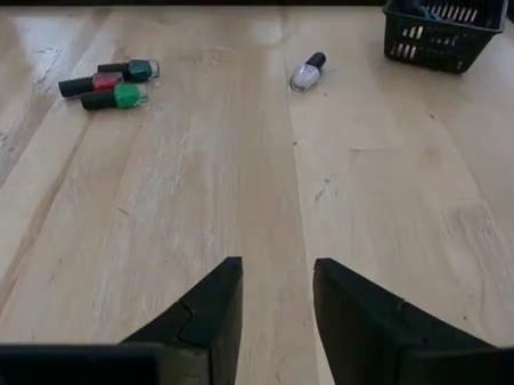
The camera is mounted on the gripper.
Q: The black basket at (443, 27): how far in front of the fingers, along the direction the hand points, in m?
A: ~0.297 metres
Q: Find the gripper displacement, left-right and up-down in the camera view, that aligns it with the black basket at (443, 27). I need it in m.
A: 0.185 metres right, 0.094 metres up
Q: How far does the hand need to go straight ahead to be even with the pale bottle at (307, 72), in m?
A: ~0.302 metres
Q: how far should the hand go to the side and up or down to be in front of the pale bottle at (307, 72)
I need it in m.
A: 0.055 metres right, 0.053 metres up
